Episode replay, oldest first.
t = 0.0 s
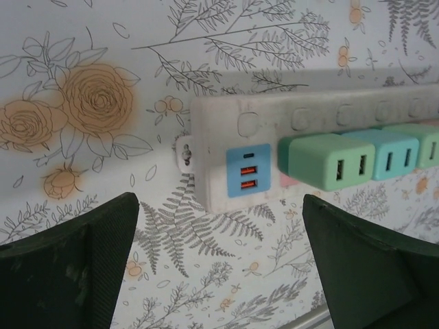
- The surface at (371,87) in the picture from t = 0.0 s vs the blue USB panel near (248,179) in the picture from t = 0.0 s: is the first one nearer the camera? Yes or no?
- No
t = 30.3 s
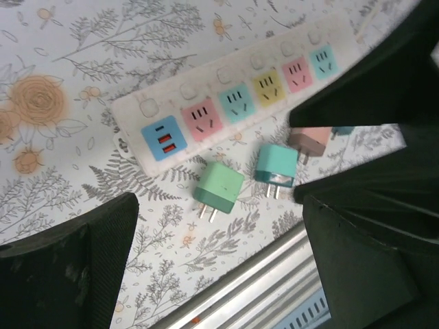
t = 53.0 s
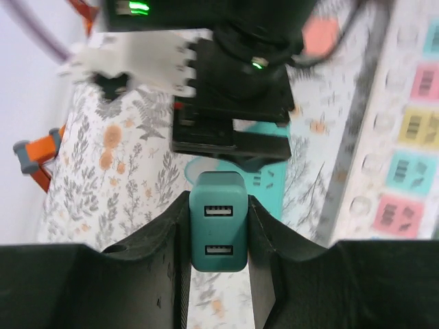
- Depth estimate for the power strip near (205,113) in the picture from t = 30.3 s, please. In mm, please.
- It's roughly 267 mm from the lens.
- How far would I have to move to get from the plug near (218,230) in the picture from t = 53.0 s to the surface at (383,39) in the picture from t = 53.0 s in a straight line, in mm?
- That's roughly 298 mm.
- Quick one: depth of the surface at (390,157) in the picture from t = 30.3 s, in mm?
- It's roughly 125 mm from the lens.
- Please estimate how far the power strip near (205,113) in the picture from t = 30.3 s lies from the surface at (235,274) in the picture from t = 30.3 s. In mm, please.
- About 194 mm, straight-line.
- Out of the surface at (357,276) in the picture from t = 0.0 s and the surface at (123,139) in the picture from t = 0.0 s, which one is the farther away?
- The surface at (123,139) in the picture from t = 0.0 s lies farther out.
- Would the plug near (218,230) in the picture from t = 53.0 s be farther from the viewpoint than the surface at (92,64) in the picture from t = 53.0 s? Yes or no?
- No
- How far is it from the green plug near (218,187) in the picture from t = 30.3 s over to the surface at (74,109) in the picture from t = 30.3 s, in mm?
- 159 mm or so.
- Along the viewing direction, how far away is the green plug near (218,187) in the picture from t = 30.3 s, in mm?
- Estimated at 280 mm.
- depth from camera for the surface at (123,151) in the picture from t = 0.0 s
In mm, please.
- I'd estimate 177 mm.
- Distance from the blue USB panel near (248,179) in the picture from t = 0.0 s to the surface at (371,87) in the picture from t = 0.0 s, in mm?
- Best guess: 162 mm.
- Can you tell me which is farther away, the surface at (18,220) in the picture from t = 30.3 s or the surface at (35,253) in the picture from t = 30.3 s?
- I'd go with the surface at (18,220) in the picture from t = 30.3 s.
